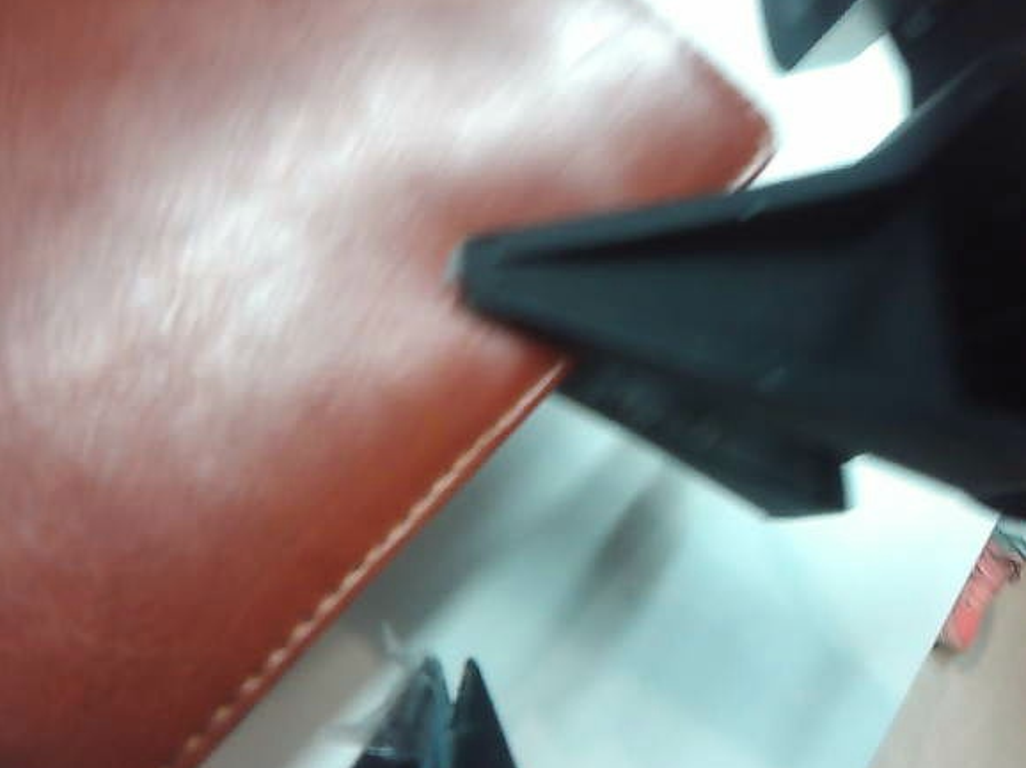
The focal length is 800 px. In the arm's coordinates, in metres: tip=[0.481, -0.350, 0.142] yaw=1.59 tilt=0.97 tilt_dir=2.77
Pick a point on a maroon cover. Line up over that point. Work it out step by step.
Maroon cover: pixel (208, 329)
Where the gripper would land: (265, 675)
Error right in the image: about -0.031 m
Error up in the image: about 0.045 m
Image right, in the arm's axes = (cos(yaw), sin(yaw)) = (cos(1.59), sin(1.59)) = (-0.019, 1.000)
Image up, in the arm's axes = (-sin(yaw), cos(yaw)) = (-1.000, -0.019)
Move = error right * image right + error up * image up = -0.031 * (-0.019, 1.000) + 0.045 * (-1.000, -0.019) = (-0.044, -0.032) m
Goal = tip + move = (0.481, -0.350) + (-0.044, -0.032) = (0.437, -0.382) m
Length of the move = sqrt((-0.044)^2 + (-0.032)^2) = 0.054 m
Lined up already (within 0.02 m)? 0.054 >= 0.02, so no
